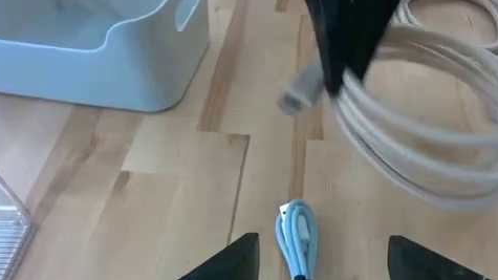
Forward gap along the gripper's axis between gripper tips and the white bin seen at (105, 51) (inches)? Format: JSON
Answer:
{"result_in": 5.7}
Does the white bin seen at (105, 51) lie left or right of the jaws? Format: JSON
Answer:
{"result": "left"}
